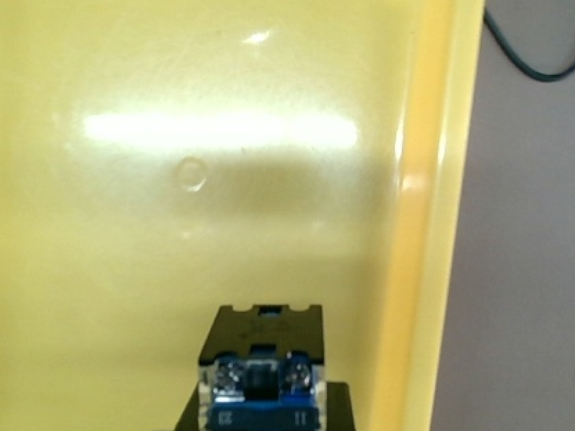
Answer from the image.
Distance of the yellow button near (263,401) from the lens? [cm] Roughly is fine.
12 cm, roughly.
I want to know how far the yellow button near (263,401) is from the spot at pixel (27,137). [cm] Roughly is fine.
Roughly 21 cm.
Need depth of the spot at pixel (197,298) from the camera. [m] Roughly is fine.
Around 0.28 m.
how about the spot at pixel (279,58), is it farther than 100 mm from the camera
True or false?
true
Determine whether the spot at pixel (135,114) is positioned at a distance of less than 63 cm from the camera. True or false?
true
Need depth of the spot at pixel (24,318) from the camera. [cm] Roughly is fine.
Depth: 28 cm.
